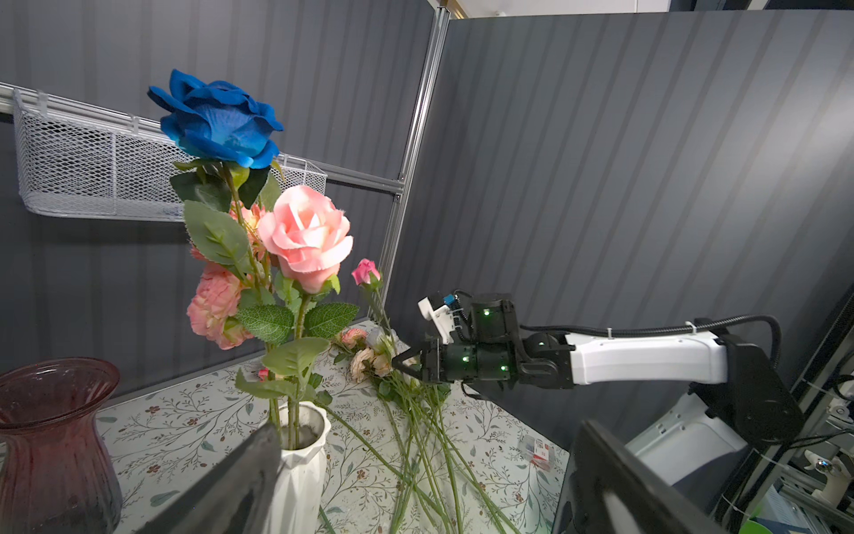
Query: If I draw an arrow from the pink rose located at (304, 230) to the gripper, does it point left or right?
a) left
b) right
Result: b
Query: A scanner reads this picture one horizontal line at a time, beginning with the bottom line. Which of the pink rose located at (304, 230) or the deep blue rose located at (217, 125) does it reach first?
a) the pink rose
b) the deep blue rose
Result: a
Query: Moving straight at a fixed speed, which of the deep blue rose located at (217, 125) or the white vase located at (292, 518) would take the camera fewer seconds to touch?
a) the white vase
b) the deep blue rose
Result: b
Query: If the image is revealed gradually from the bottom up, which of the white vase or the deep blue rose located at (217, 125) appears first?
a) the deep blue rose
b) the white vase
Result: b
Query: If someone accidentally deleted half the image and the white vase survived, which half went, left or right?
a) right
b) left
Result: a
